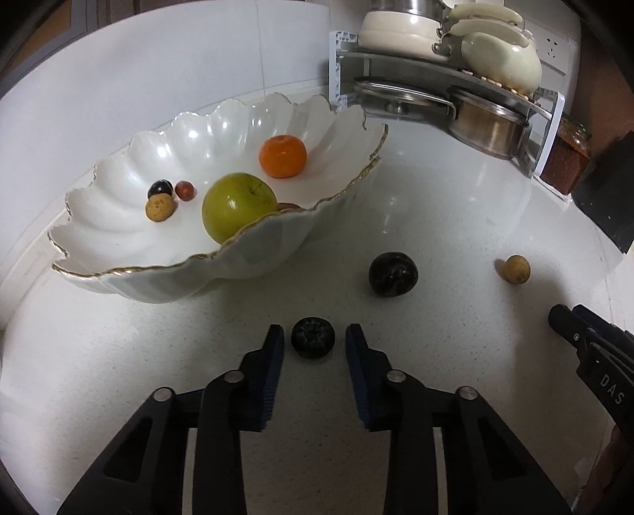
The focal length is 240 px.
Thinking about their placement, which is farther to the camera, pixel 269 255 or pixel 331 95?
pixel 331 95

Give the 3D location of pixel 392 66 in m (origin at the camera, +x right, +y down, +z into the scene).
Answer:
(0.190, -0.491, 0.415)

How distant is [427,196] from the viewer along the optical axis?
212mm

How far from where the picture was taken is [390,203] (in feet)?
0.663

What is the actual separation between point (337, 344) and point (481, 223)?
17.8cm

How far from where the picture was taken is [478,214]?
0.197 meters

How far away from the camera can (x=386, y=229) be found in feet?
0.594

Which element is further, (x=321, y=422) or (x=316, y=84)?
(x=316, y=84)

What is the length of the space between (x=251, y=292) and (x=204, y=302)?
3.2cm

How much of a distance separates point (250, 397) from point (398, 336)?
88 mm

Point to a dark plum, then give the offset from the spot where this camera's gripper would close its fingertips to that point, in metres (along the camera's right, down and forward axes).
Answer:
(393, 275), offset (0.043, -0.031, -0.002)

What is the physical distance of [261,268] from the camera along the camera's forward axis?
115 millimetres

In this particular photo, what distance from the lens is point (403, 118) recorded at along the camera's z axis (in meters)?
0.389

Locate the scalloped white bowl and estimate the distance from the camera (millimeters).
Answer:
(246,253), 92 millimeters

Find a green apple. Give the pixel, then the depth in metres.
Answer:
(237, 206), 0.130 metres

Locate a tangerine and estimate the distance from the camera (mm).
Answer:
(282,156), 196 mm

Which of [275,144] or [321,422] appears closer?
[321,422]

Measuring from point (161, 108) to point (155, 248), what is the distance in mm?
223

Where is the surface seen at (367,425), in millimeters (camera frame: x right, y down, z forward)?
(17, 50, 65)

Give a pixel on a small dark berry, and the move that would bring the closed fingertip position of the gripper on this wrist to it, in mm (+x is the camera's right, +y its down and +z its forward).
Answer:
(312, 338), offset (-1, -1, -15)

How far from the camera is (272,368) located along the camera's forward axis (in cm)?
8.7

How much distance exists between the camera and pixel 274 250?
105 millimetres

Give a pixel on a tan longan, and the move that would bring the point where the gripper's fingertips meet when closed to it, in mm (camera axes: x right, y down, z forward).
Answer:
[517, 268], offset (150, -35, 3)
